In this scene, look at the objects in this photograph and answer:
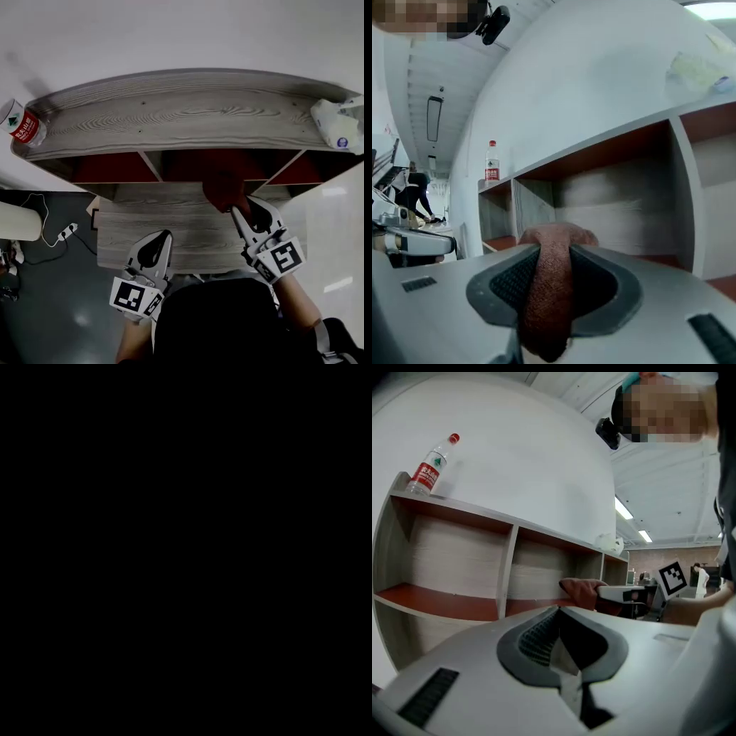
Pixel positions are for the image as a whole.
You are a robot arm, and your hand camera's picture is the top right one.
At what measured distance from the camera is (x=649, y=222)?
0.205m

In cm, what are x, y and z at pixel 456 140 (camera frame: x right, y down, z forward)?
(-224.1, -97.8, 239.1)

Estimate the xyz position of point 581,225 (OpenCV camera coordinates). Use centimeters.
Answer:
(7.0, 11.3, 31.0)

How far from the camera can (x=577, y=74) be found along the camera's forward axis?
339 mm

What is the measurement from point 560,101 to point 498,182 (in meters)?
0.331

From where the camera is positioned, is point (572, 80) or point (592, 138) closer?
point (592, 138)

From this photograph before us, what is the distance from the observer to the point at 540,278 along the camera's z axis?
91 mm

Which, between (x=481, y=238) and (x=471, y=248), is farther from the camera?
(x=471, y=248)

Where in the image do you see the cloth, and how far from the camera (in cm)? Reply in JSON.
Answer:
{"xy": [550, 294], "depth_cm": 8.5}

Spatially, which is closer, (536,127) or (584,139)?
(584,139)

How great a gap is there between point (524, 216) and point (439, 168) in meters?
4.691

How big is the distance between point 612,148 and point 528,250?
0.563 ft

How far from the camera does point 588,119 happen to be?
313 millimetres

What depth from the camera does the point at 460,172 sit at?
1709 millimetres

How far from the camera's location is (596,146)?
0.169m

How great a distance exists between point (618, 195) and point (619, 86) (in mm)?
269

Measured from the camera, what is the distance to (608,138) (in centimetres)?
14.8

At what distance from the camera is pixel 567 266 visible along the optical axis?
94mm
